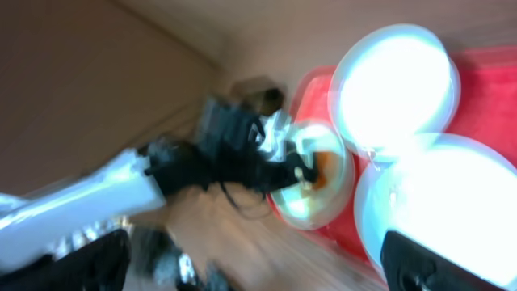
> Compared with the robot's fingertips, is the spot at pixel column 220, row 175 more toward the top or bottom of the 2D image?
Top.
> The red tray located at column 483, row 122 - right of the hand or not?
Yes.
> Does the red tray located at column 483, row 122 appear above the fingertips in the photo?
Yes.
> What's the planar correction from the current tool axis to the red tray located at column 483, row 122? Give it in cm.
Right by 26.4 cm, then down by 3.1 cm.
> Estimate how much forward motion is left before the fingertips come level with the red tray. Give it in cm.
21.7 cm.
